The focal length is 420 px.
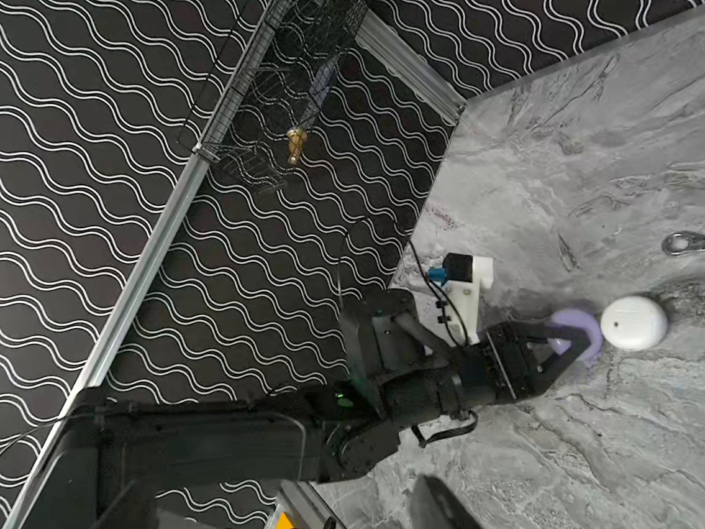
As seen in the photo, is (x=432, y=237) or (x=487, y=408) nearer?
(x=487, y=408)

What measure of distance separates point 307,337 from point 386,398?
0.387 meters

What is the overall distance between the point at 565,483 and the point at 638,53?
49.9 cm

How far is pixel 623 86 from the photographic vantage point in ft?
1.928

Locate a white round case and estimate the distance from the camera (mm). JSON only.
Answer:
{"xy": [633, 322], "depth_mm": 430}

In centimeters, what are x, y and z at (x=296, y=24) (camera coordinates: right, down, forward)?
(-10.2, -39.3, 71.9)

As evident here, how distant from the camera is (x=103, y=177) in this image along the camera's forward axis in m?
0.560

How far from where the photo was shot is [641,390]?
41.9 centimetres

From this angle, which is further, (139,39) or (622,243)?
(139,39)

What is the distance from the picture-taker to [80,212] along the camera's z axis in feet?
1.785

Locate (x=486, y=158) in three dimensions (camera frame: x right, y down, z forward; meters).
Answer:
(0.211, -0.164, 0.731)

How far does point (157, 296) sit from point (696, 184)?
660mm

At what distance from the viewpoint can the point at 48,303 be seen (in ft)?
1.717

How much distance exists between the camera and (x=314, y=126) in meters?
0.751

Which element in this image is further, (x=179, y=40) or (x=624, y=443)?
(x=179, y=40)

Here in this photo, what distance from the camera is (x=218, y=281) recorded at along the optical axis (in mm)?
660

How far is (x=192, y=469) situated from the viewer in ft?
1.006

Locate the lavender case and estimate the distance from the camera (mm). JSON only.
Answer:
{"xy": [577, 325], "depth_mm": 466}

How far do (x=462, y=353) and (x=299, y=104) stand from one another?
505 mm
